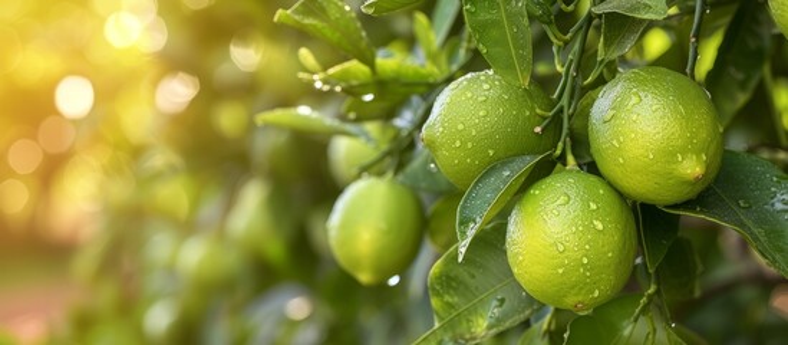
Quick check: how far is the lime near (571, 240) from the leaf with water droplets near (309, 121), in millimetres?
About 215 millimetres.
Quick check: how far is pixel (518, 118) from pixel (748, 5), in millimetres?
About 172 millimetres.
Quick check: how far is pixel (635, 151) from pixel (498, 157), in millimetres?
About 58 millimetres.
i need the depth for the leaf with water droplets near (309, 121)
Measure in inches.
Looks like 29.6 inches.
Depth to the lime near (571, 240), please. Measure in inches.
The depth is 22.6 inches.
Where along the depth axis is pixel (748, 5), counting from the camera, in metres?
Close to 0.717 metres.
